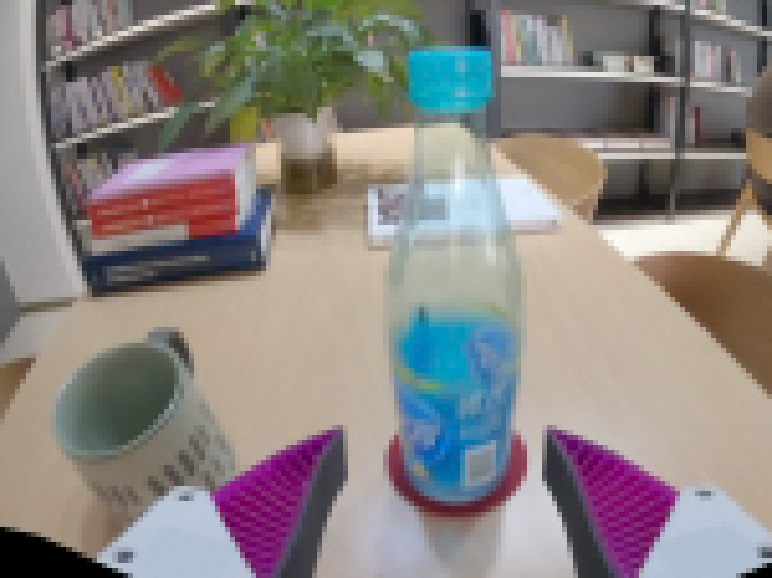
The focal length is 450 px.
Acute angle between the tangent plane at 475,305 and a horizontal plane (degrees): 78
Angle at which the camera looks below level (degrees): 32
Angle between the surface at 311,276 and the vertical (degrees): 90
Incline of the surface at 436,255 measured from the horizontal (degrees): 71
